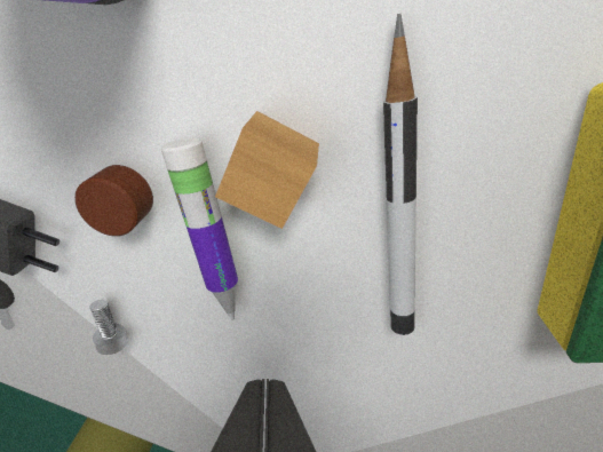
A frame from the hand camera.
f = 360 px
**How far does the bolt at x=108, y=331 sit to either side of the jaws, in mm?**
99 mm left

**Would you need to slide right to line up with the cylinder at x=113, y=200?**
no

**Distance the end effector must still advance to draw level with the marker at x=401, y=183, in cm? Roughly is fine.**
6 cm

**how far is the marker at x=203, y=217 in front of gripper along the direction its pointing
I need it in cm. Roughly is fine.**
7 cm

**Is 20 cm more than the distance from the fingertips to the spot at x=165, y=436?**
no

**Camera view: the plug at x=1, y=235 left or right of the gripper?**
left

